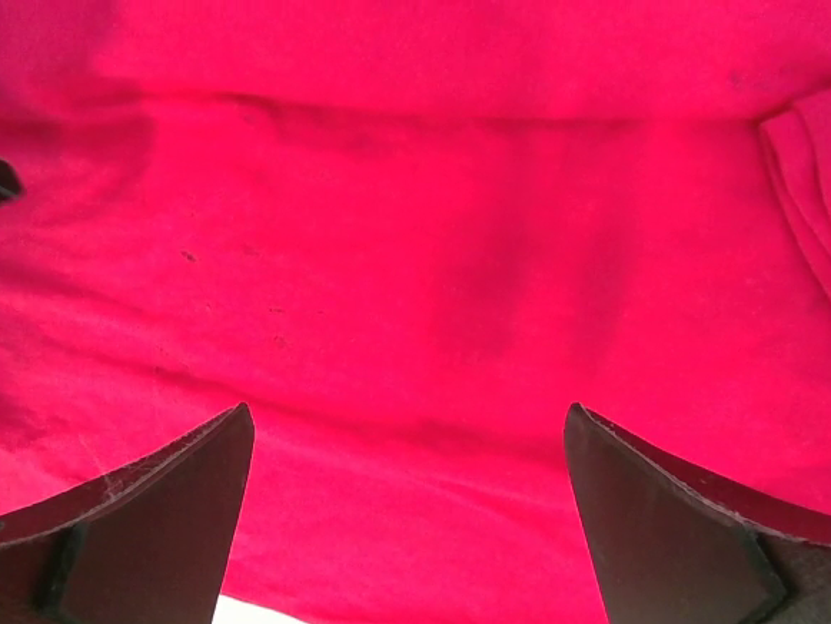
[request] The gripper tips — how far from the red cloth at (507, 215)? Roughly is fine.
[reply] around 0.10 meters
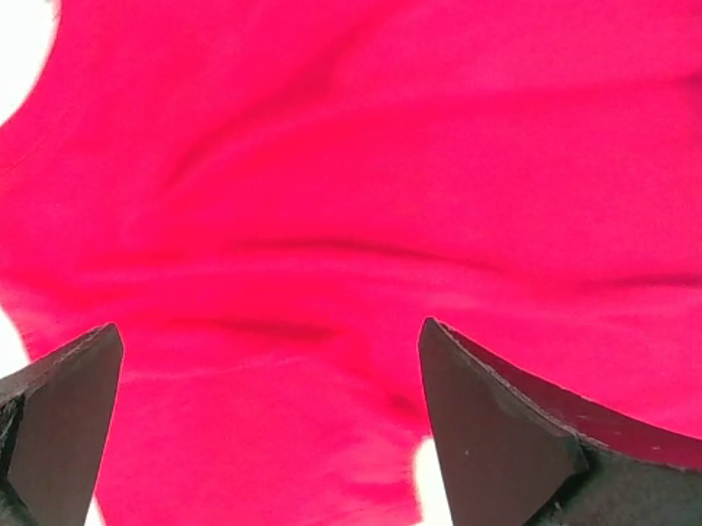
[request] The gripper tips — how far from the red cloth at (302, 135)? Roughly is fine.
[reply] around 0.18 meters
